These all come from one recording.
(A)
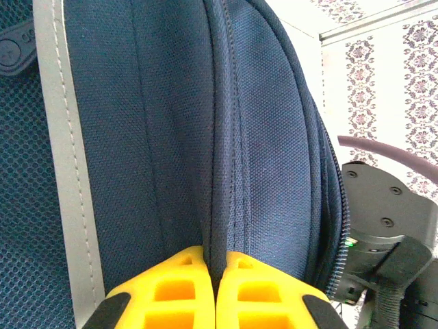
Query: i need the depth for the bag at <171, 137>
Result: 90 mm
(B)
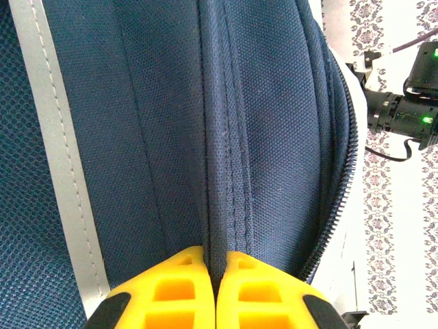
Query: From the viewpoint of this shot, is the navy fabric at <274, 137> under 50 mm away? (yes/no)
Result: no
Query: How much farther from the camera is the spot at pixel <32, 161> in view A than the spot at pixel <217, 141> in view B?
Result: 23 mm
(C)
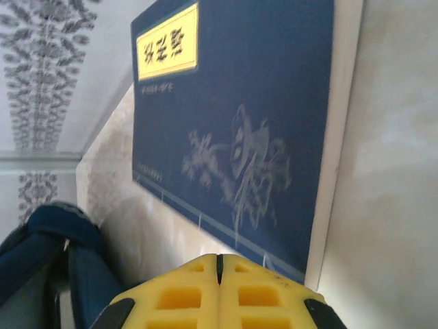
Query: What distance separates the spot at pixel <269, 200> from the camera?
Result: 106 mm
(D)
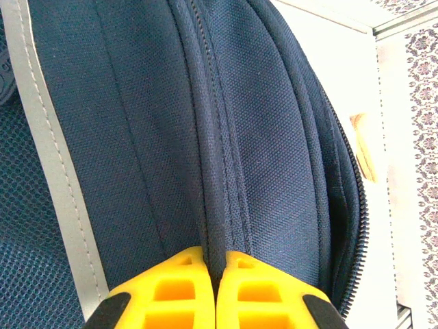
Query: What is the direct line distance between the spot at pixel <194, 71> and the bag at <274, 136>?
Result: 40 mm
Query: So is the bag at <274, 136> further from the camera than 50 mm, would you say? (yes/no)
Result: yes
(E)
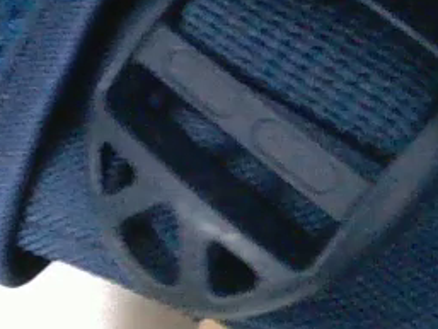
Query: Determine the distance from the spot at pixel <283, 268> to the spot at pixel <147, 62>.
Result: 25 mm
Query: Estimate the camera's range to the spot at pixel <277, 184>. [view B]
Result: 113 mm
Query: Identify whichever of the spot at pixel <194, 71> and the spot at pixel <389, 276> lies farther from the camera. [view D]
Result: the spot at pixel <389, 276>
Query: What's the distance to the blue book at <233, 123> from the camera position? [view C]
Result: 122 mm
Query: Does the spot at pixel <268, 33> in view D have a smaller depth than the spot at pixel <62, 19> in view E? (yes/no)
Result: no
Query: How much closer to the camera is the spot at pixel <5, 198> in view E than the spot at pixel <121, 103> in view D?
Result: 26 mm
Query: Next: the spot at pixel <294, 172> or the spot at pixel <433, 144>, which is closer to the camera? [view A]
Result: the spot at pixel <294, 172>
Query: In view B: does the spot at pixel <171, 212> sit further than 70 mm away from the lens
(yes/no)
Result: yes
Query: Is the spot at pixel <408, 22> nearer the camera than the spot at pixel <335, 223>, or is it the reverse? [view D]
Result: the spot at pixel <335, 223>
